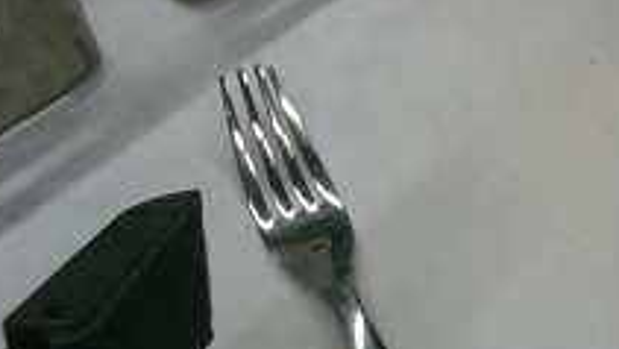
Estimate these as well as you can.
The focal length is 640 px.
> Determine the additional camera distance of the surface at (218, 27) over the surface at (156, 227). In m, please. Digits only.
0.120
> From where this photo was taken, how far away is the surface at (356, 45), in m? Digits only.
0.208
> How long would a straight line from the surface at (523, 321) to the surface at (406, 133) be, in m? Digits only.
0.065
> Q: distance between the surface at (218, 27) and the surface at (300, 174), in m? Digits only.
0.059
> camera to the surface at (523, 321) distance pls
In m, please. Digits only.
0.167
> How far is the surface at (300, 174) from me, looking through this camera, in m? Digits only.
0.183
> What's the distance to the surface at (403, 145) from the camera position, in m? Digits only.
0.191
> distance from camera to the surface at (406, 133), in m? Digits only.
0.193
